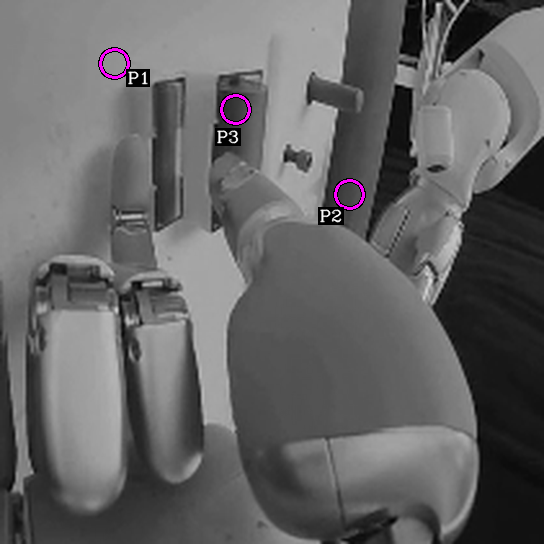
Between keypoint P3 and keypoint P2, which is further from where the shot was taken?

That would be keypoint P2.

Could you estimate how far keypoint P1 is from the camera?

Its depth is about 118 millimeters.

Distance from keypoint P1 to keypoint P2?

roughly 437 millimeters

